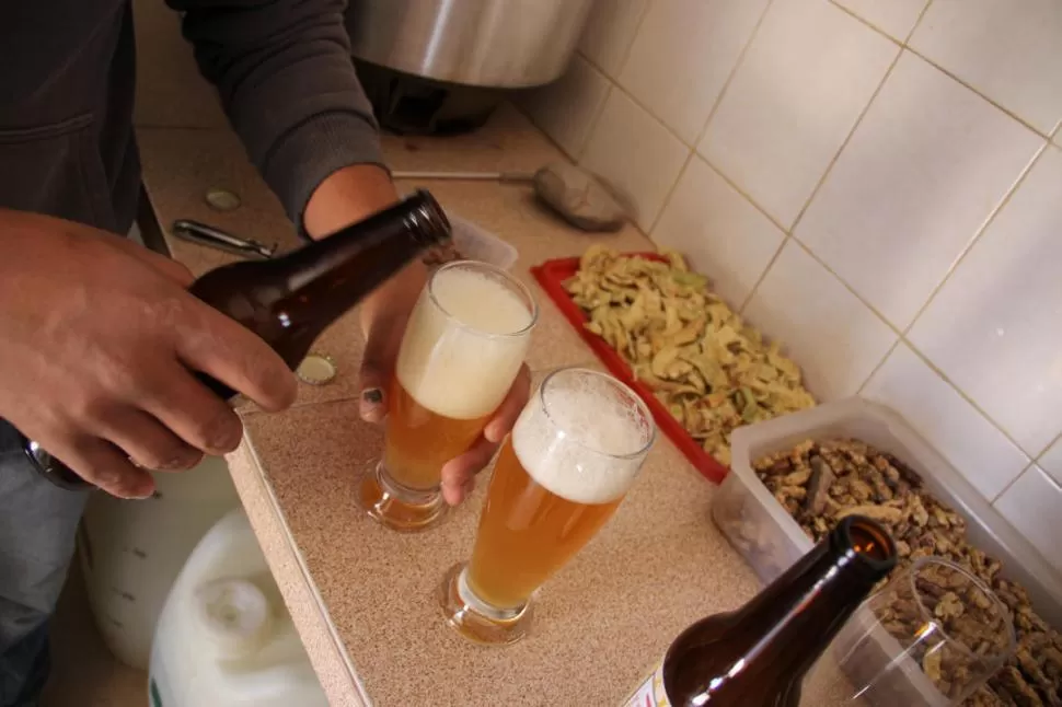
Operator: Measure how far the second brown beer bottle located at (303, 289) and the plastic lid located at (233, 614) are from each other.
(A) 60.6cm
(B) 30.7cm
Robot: (B) 30.7cm
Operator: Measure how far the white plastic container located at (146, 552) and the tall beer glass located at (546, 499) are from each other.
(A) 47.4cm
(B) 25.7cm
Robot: (A) 47.4cm
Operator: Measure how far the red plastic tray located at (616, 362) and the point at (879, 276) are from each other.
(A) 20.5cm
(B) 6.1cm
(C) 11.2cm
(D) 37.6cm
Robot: (A) 20.5cm
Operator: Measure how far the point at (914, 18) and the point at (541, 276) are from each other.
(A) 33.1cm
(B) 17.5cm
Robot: (A) 33.1cm
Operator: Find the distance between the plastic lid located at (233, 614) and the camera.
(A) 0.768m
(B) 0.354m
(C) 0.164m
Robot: (A) 0.768m
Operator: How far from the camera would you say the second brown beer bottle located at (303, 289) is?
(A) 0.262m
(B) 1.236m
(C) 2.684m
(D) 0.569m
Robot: (D) 0.569m
